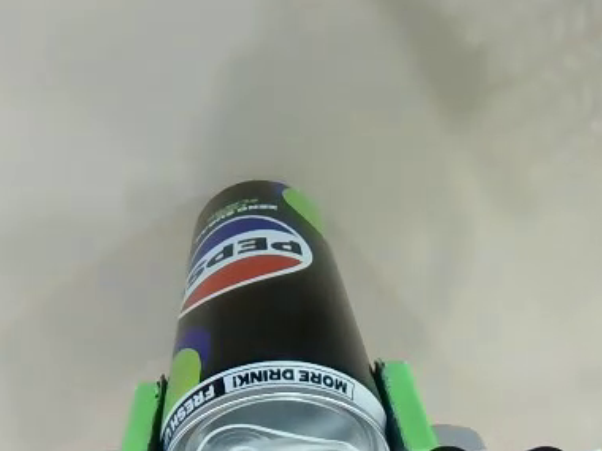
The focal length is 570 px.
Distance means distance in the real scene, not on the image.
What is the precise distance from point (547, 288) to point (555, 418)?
0.092 meters

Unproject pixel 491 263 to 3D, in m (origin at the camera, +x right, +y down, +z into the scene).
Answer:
(0.098, 0.019, 0.282)

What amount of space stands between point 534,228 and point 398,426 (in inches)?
7.58

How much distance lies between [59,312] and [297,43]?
6.93 inches

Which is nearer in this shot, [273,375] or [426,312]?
[273,375]

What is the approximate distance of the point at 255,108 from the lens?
250 millimetres

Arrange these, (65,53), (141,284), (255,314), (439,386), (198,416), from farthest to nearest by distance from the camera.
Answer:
(439,386)
(141,284)
(65,53)
(255,314)
(198,416)

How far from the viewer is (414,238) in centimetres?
27.4

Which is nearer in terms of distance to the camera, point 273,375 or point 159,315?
point 273,375

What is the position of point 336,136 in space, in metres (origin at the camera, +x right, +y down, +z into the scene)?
(0.016, -0.040, 0.257)

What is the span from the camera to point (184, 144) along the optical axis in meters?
0.252

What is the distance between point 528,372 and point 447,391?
0.163 ft

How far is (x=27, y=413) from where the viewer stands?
0.289 m

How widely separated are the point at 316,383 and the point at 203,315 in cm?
4.4

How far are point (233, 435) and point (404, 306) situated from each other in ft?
0.599

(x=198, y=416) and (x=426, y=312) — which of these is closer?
(x=198, y=416)

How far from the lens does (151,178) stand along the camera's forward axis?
0.255 meters

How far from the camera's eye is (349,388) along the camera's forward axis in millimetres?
119

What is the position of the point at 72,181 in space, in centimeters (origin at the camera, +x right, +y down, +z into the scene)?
(-10.6, -2.1, 25.2)

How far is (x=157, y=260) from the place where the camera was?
267mm

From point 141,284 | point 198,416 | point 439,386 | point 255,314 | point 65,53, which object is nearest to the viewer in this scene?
point 198,416

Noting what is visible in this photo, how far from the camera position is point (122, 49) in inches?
9.31

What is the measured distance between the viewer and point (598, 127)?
26.5cm
